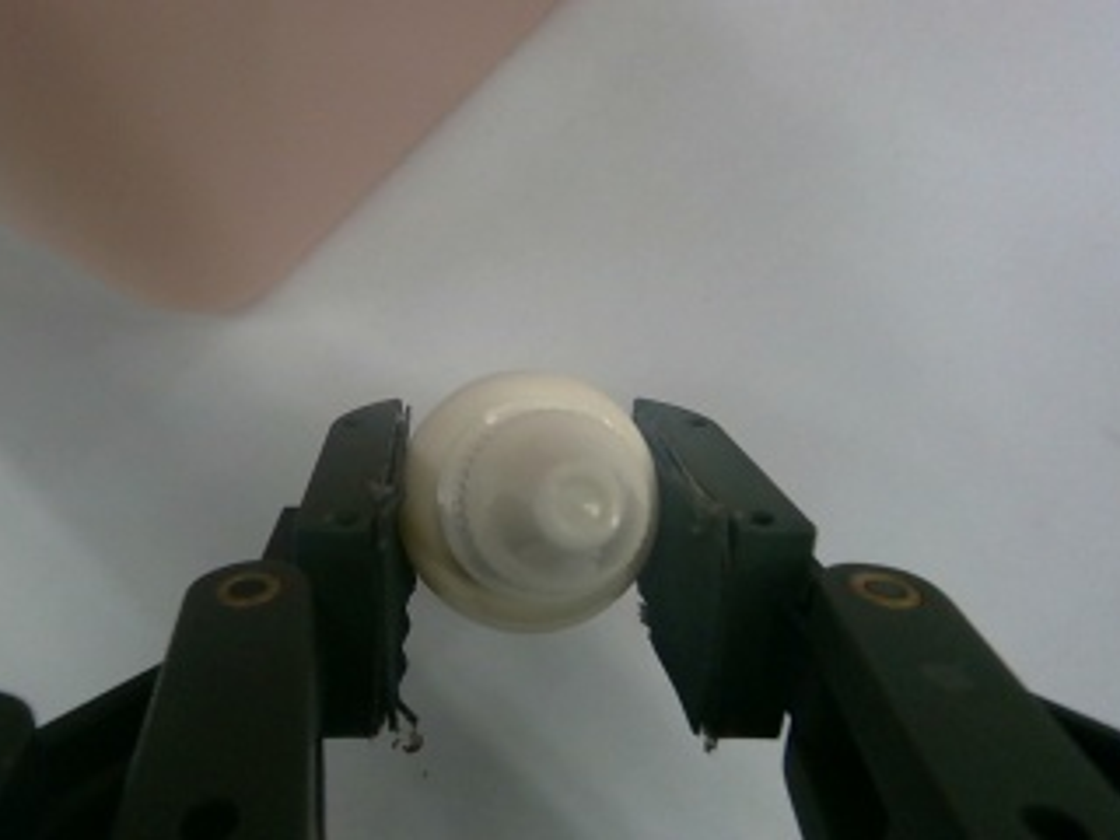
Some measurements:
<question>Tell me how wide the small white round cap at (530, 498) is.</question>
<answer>2.8 centimeters</answer>
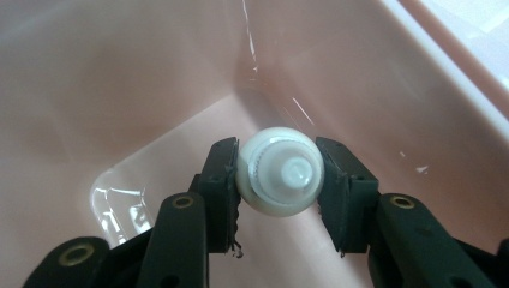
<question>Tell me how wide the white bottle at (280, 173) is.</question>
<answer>2.8 centimeters</answer>
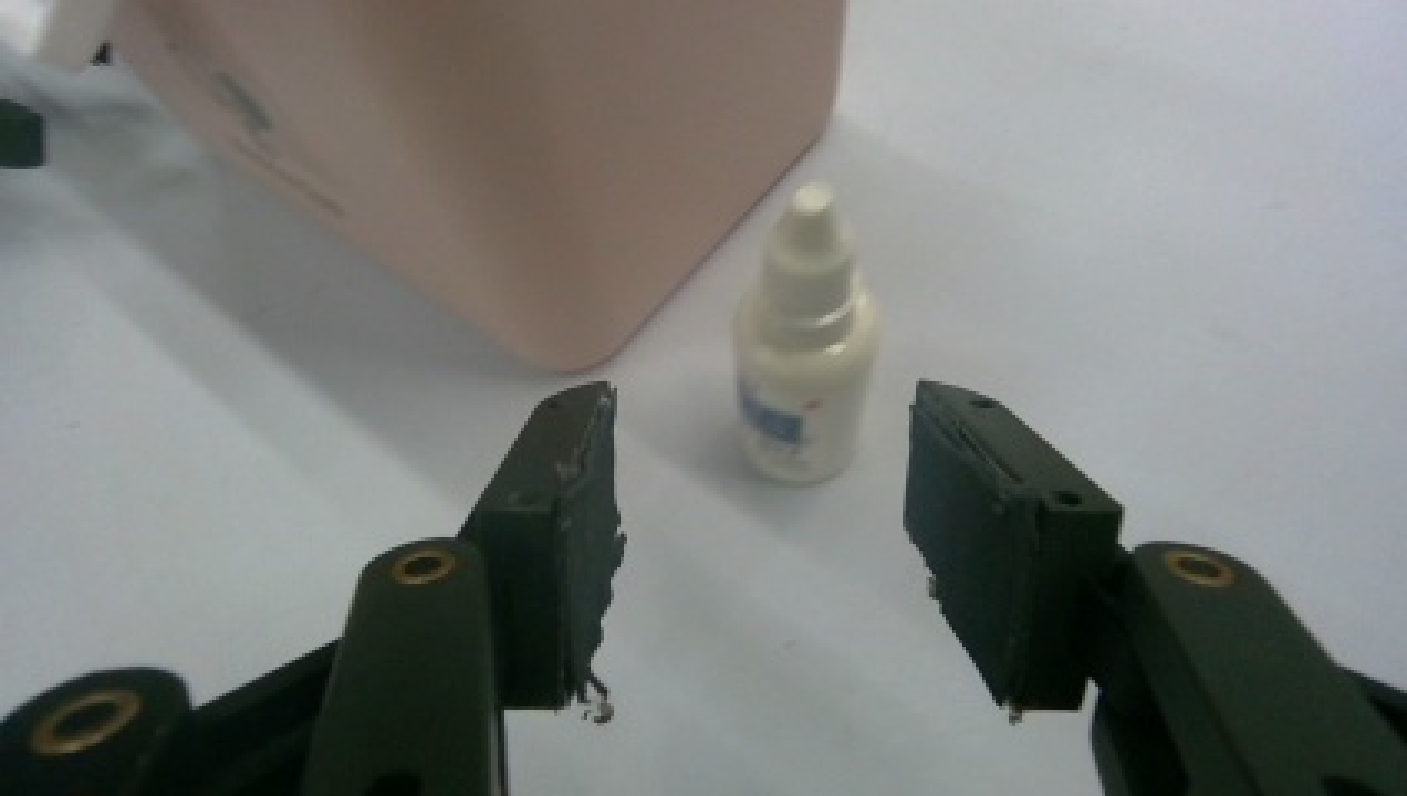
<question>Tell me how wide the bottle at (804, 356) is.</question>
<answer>2.9 centimeters</answer>
